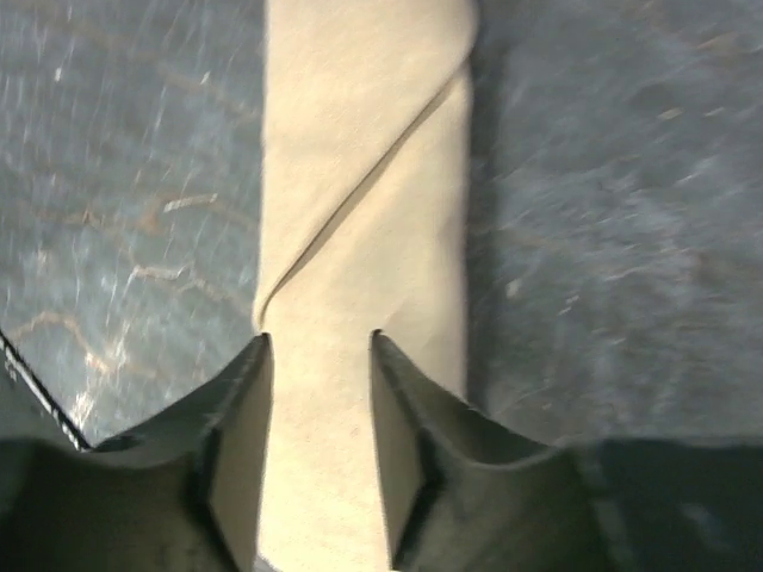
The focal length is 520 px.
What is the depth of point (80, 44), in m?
0.278
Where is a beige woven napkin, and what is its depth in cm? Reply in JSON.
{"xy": [365, 130], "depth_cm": 18.1}
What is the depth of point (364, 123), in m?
0.181
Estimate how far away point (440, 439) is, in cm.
7.5
